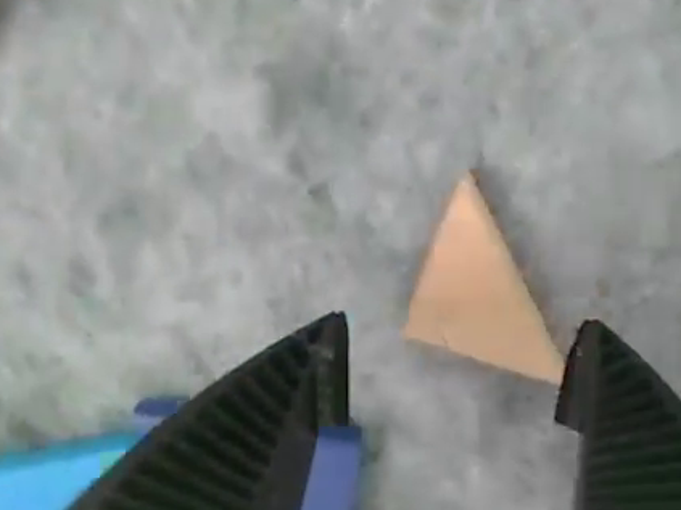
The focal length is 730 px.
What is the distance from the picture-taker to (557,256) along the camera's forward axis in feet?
0.46

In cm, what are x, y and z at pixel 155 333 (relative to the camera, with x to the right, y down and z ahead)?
(-3.7, 1.6, 15.1)

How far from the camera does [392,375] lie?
15.6 centimetres

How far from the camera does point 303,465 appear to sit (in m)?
0.11

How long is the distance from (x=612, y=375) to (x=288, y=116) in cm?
6.8

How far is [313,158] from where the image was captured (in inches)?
5.20

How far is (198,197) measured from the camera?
136mm

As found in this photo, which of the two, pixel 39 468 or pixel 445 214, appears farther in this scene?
pixel 39 468

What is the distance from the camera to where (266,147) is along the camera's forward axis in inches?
5.17

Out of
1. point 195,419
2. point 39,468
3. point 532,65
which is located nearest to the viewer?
point 195,419

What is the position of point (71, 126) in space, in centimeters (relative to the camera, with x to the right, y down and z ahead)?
(-4.7, -2.3, 13.0)

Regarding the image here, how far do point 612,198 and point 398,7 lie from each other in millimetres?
54

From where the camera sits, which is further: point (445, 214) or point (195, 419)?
point (445, 214)

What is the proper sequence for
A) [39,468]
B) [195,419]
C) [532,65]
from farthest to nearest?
[39,468] → [532,65] → [195,419]

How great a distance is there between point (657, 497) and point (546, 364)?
0.06 m

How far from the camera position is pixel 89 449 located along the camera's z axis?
0.16 metres

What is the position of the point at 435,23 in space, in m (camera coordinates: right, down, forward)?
(0.016, -0.039, 0.120)

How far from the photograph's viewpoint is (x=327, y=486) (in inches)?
6.37

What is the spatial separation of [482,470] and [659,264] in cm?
6.2

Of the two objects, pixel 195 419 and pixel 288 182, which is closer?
pixel 195 419

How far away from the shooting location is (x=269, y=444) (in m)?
0.10

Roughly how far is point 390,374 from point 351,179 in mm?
45

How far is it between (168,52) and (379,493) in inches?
4.25
